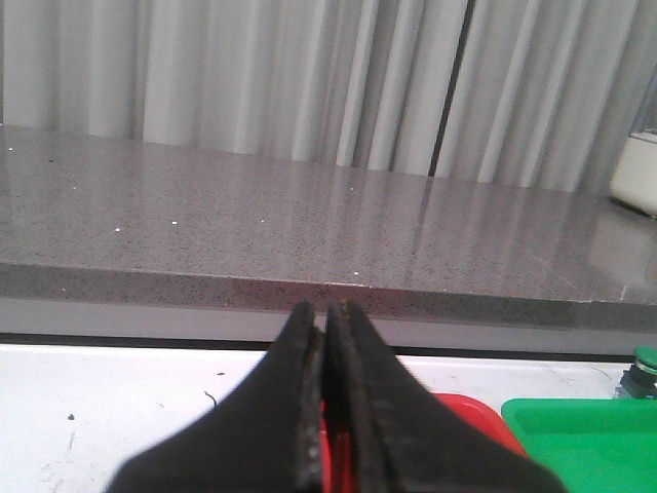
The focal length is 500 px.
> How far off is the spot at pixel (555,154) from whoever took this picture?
129.6 cm
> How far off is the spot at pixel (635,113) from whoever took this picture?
131.0 cm
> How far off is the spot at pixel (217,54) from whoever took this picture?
105.1 cm
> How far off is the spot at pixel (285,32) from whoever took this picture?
104.9 cm
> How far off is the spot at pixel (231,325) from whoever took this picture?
59.3 cm
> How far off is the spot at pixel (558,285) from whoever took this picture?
69.3 cm
